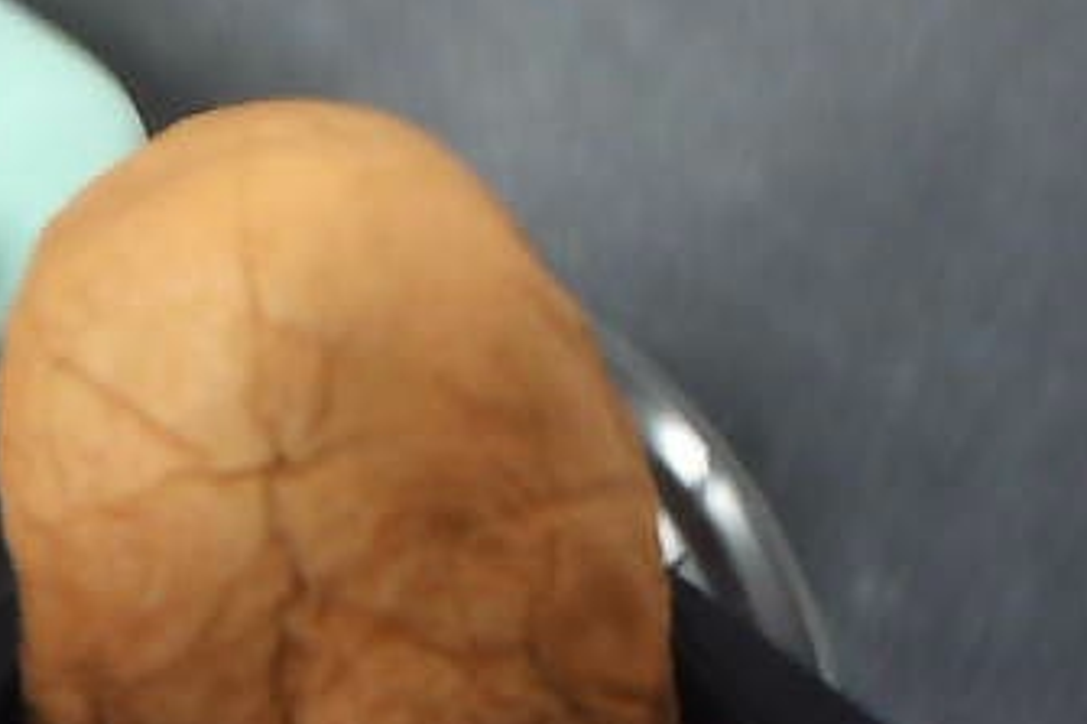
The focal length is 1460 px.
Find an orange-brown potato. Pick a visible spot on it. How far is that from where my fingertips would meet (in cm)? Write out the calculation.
Where the fingertips would meet: at (358, 625), depth ≈ 12.3 cm
Orange-brown potato: at (326, 482), depth ≈ 9.2 cm
Ahead = object depth - fingertip depth = 9.2 - 12.3 = -3.1 cm
Right of the fingertips ≈ -0.2 cm
Down from the fingertips ≈ -1.7 cm
Straight-line distance = sqrt(ahead^2 + right^2 + down^2) = sqrt((-3.1)^2 + (-0.2)^2 + (-1.7)^2) = 3.5 cm
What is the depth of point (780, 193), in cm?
42.0
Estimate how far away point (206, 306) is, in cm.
9.5
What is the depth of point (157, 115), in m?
0.406
